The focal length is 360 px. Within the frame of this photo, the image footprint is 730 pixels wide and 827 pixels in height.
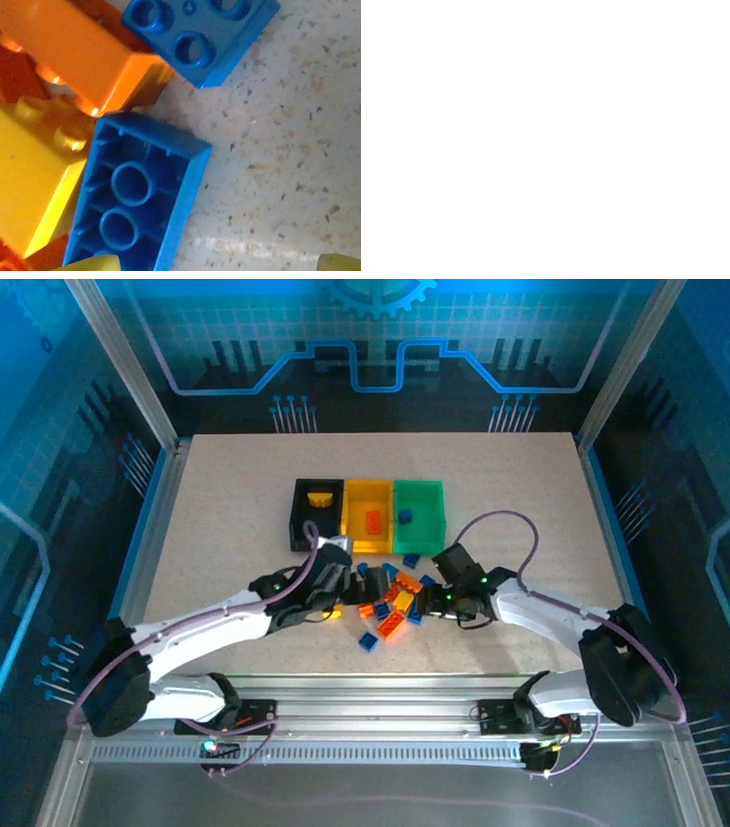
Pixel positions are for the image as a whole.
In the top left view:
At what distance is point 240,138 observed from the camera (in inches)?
4.56

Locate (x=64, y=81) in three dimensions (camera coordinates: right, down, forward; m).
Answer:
(-0.032, -0.015, 0.101)

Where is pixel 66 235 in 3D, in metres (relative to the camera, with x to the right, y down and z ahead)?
(-0.044, 0.039, 0.142)

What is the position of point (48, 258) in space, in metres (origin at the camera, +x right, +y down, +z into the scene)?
(-0.048, 0.045, 0.134)

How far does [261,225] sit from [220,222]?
14mm

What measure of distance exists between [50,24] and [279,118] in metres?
0.071

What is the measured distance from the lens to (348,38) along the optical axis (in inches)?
3.88

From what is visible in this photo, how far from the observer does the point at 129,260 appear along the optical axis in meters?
0.116

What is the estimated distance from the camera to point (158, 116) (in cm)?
12.6

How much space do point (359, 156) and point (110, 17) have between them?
3.35 inches

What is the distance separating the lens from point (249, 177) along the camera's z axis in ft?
0.383

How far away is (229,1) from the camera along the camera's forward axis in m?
0.093

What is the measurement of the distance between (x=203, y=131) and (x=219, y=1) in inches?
1.70

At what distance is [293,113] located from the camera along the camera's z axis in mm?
108

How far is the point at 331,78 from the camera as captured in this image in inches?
4.02

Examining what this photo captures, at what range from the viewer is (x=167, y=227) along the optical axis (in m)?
0.107

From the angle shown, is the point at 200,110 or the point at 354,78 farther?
the point at 200,110

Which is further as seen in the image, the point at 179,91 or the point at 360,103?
the point at 179,91

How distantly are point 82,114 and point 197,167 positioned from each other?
4.5 cm

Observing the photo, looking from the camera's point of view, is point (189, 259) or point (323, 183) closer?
point (323, 183)

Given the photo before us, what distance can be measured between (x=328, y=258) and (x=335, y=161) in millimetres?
34
